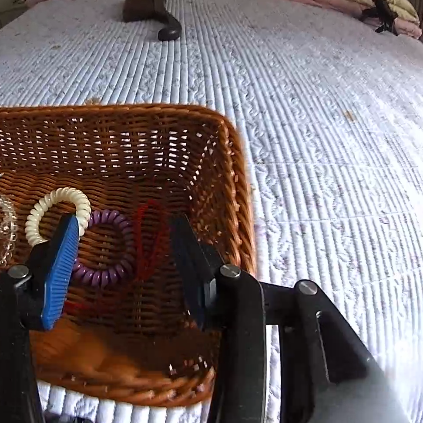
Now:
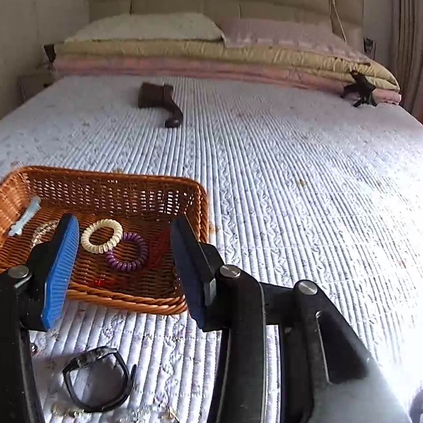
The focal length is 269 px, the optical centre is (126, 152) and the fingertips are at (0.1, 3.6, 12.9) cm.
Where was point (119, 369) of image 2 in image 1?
out of view
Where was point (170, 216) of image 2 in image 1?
[174, 173]
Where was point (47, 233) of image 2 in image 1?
out of view
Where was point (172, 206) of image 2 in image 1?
[176, 156]
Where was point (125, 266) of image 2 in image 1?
[98, 277]
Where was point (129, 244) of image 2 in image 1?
[107, 230]
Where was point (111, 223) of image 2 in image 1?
[72, 194]
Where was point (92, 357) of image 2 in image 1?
out of view
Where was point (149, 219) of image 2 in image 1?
[139, 179]
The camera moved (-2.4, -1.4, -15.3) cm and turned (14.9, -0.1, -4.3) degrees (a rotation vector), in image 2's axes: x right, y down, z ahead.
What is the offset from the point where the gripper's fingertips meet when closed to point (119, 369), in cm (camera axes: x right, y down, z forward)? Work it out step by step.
In image 1: out of view, so can't triangulate
Depth ≈ 19.6 cm
Right of the camera ≈ -0.7 cm
Down from the camera ≈ 21.0 cm
From the fingertips = (right, down, depth) − fingertips = (-0.7, 21.0, 19.6) − (0.1, 3.6, 12.9) = (-0.8, 17.4, 6.7) cm
If I closed now, would that point be between the fingertips? no
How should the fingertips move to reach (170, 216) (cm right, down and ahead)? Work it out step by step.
In image 1: (174, 173)
Lens distortion: too large to triangulate
Depth ≈ 36.0 cm
Right of the camera ≈ 6.1 cm
Down from the camera ≈ 9.0 cm
From the fingertips = (right, down, depth) − fingertips = (6.1, 9.0, 36.0) − (0.1, 3.6, 12.9) = (6.0, 5.4, 23.1) cm
If I closed now, would that point be between the fingertips? no
